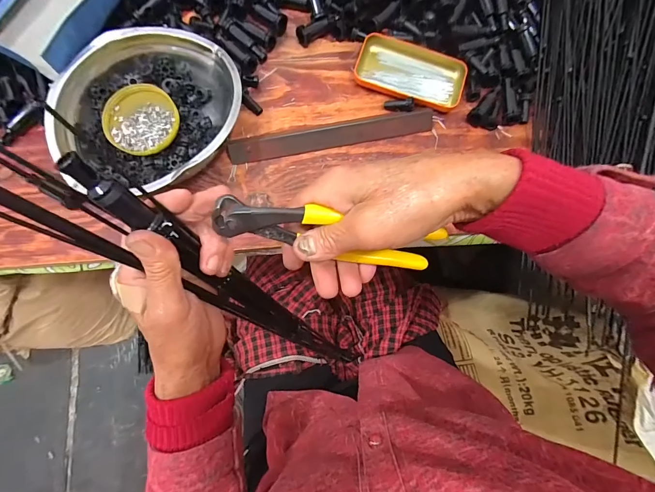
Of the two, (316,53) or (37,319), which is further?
(37,319)

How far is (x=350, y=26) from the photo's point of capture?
46.1 centimetres

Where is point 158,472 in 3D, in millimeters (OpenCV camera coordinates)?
(-132, 177, 262)

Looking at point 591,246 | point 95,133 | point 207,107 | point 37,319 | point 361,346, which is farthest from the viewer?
point 37,319

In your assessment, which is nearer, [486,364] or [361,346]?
[361,346]

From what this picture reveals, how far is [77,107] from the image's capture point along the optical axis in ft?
1.271

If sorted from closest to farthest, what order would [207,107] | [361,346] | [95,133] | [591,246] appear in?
1. [591,246]
2. [95,133]
3. [207,107]
4. [361,346]

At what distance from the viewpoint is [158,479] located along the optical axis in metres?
0.263

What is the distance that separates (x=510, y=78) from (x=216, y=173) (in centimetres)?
41.6

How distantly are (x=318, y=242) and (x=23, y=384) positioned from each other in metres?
1.388

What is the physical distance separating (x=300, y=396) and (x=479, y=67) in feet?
1.688

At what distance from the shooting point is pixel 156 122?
403 mm

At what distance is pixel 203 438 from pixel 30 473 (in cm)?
125.2

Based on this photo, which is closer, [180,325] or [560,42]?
[180,325]

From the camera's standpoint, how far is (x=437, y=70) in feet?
1.545

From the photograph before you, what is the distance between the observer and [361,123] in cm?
42.9

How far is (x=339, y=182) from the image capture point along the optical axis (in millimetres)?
209

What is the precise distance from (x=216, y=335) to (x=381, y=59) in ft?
1.375

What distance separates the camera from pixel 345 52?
471 millimetres

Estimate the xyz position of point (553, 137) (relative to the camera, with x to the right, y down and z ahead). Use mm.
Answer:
(302, -145, 448)

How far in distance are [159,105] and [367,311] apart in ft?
1.482

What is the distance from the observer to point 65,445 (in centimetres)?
105.4

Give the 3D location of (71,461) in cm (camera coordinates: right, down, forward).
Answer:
(-79.1, 66.5, 103.5)
